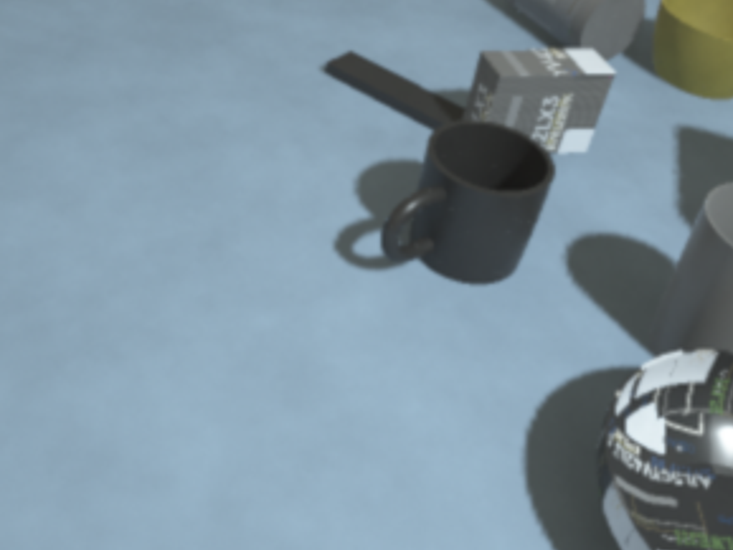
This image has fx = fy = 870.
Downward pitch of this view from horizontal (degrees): 42
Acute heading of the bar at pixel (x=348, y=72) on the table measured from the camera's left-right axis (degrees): 37
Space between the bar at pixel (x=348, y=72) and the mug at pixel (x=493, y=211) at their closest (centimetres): 8.1
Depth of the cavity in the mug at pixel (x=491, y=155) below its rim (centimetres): 6.5
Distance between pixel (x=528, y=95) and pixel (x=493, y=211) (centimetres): 14.6
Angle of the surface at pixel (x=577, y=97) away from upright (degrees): 0
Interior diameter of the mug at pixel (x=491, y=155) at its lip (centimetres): 6.5
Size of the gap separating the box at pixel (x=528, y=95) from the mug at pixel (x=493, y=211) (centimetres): 6.1
